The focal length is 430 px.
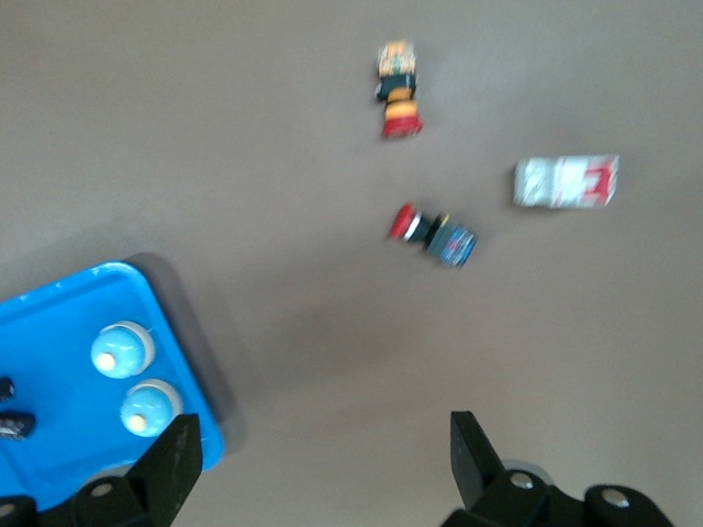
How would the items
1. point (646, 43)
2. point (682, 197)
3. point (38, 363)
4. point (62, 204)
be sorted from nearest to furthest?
point (646, 43) → point (682, 197) → point (62, 204) → point (38, 363)

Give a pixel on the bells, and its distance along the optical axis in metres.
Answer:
[120, 350], 0.457 metres

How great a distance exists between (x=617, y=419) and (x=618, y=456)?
4.6 centimetres

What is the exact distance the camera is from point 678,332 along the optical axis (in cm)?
44.0

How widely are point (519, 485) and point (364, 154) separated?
0.368 metres

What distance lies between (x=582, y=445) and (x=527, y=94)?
38.6cm

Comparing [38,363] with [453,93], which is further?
[38,363]

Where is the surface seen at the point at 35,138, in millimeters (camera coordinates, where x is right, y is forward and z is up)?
(-342, 452, 136)

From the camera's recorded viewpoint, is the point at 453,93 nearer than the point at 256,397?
Yes

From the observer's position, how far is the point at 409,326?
0.464 meters

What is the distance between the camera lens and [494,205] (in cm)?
42.9

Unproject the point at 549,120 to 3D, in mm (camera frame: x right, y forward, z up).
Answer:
(189, 407, 140)

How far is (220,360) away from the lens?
1.611 ft

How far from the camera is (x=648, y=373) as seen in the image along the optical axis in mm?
453

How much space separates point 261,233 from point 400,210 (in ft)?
0.487

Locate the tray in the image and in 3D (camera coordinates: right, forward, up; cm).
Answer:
(55, 331), at (-35.3, 49.8, -7.8)

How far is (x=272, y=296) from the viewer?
18.44 inches

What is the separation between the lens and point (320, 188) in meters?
0.440

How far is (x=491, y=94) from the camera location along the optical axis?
407mm
